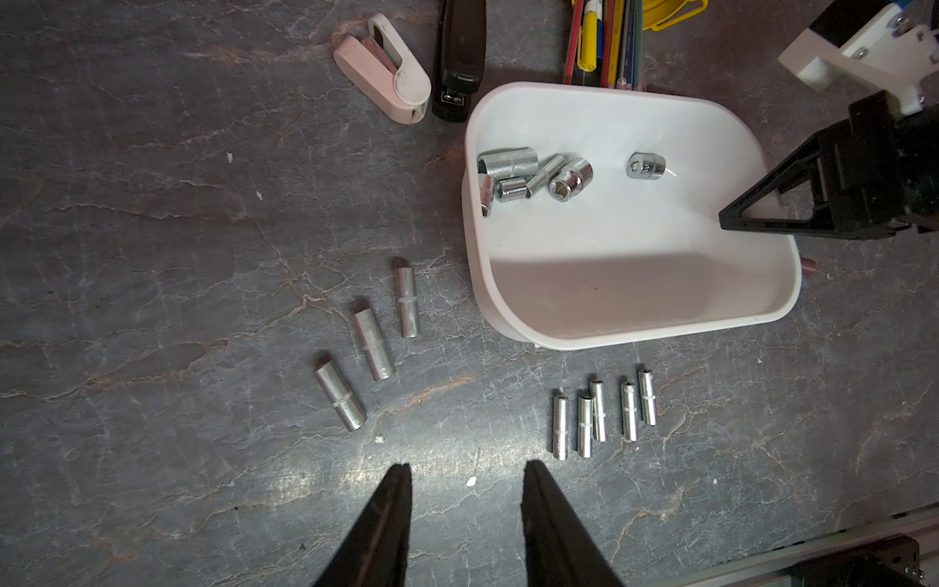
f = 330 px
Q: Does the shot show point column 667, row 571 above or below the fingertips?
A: Point column 667, row 571 appears below the fingertips in the shot.
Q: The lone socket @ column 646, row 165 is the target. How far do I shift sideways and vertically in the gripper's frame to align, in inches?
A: To line the gripper up with the lone socket @ column 646, row 165 in its own frame, it should move 6.3 inches right and 2.0 inches up.
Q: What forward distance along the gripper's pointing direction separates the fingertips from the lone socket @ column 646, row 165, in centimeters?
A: The forward offset of the lone socket @ column 646, row 165 from the gripper's fingertips along the tool axis is 24.6 centimeters.
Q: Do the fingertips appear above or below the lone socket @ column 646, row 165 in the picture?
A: The fingertips appear below the lone socket @ column 646, row 165 in the picture.
